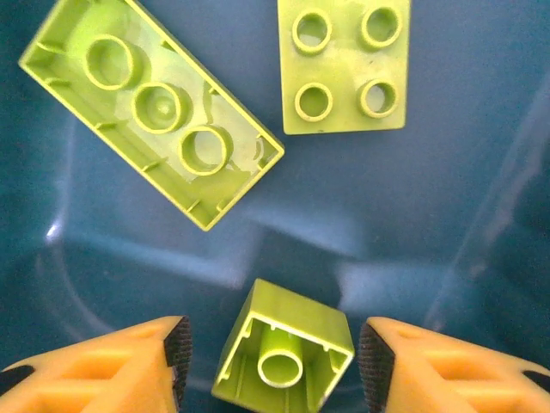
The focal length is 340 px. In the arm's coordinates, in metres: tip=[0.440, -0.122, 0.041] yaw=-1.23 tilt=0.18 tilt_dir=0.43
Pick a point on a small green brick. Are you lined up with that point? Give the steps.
Small green brick: pixel (284, 357)
Where the gripper would land: (275, 332)
Error right in the image ≈ 0.003 m
Error up in the image ≈ -0.013 m
Image right, in the arm's axes = (cos(yaw), sin(yaw)) = (cos(-1.23), sin(-1.23)) = (0.334, -0.942)
Image up, in the arm's axes = (-sin(yaw), cos(yaw)) = (0.942, 0.334)
Move = error right * image right + error up * image up = 0.003 * (0.334, -0.942) + (-0.013) * (0.942, 0.334) = (-0.011, -0.007) m
Target = tip + move = (0.440, -0.122) + (-0.011, -0.007) = (0.429, -0.129) m
Distance to move = sqrt((-0.011)^2 + (-0.007)^2) = 0.013 m
Lined up (within 0.02 m)? 0.013 < 0.02, so yes
